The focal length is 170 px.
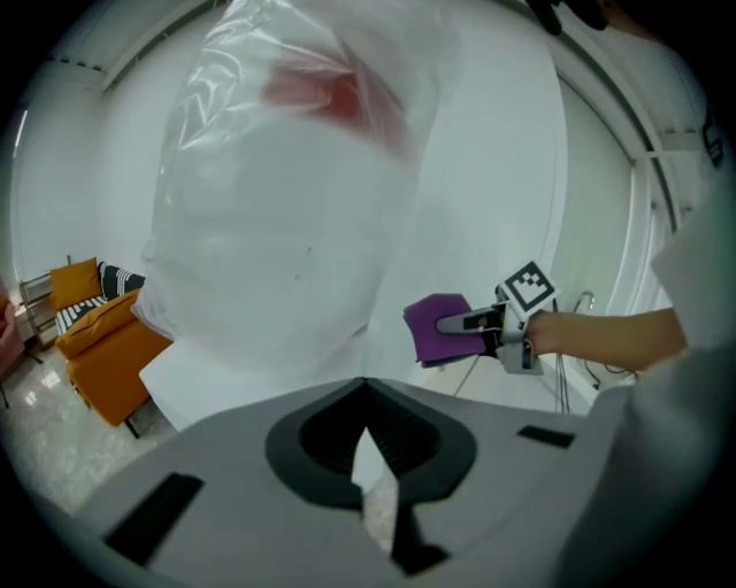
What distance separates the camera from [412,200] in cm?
50.3

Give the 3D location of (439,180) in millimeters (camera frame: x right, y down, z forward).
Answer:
(233, -367, 476)

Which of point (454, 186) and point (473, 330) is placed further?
point (454, 186)

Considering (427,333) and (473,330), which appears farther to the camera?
(427,333)

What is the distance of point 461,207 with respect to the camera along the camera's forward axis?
0.498 meters

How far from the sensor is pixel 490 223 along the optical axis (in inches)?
20.00

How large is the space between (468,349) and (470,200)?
0.503m

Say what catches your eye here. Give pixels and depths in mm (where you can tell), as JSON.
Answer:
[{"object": "bottle", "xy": [288, 207]}, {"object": "orange chair", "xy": [99, 343]}, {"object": "cloth", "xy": [427, 339], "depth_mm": 292}]

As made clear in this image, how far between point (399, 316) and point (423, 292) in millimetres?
127

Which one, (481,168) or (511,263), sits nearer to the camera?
(481,168)

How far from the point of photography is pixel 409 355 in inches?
27.59

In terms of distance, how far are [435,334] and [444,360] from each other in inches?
1.84

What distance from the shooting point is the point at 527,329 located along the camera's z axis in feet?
0.581

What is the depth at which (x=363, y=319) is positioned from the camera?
0.675 metres

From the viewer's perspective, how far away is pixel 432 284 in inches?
23.20

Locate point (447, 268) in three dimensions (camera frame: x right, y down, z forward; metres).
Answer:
(0.280, -0.092, 0.568)

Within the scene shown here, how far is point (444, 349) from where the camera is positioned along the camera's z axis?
0.272 meters

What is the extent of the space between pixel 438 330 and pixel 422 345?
0.039 metres
